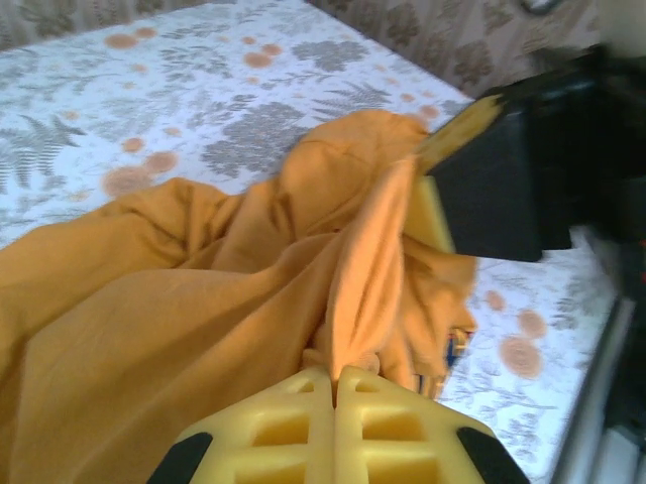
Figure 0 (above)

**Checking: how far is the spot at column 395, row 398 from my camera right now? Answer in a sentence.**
I'd estimate 7 cm.

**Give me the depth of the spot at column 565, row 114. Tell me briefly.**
13 cm from the camera.

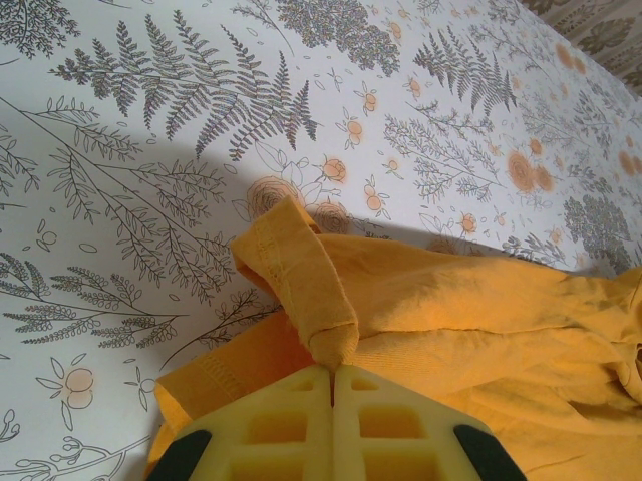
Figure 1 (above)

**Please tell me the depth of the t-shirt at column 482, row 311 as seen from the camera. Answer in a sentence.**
That's 25 cm.

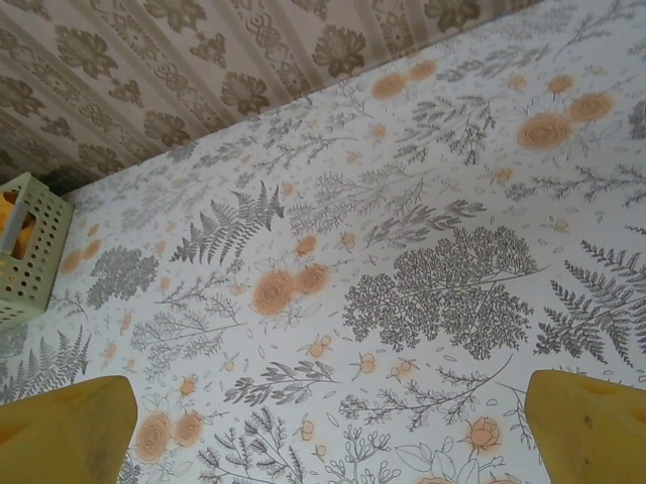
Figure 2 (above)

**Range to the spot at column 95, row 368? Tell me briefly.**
Somewhere near 44 cm.

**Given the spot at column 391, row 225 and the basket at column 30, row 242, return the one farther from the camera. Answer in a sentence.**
That's the basket at column 30, row 242.

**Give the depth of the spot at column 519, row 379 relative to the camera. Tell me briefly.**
Roughly 26 cm from the viewpoint.

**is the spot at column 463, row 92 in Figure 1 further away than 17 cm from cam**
yes

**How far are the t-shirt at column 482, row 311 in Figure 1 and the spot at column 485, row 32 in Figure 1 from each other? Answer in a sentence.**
It comes to 36 cm.

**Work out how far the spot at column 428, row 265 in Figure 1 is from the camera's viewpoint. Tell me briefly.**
About 26 cm from the camera.

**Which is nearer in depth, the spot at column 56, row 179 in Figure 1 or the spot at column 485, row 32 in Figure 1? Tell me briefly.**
The spot at column 56, row 179 in Figure 1.

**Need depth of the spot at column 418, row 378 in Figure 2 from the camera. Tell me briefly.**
Estimated at 29 cm.

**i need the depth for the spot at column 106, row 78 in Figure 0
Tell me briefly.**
Maybe 47 cm.

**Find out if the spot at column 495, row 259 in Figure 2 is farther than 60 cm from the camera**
no

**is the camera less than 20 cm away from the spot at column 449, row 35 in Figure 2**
no

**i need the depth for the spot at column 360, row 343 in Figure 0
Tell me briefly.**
10 cm or so.

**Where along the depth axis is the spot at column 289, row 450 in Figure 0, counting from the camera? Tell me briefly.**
Depth: 6 cm.

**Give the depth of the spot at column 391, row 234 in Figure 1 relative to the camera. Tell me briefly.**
Somewhere near 29 cm.

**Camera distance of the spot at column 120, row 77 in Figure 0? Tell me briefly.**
48 cm, roughly.

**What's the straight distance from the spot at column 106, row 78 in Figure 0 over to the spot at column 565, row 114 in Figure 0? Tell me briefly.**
51 cm

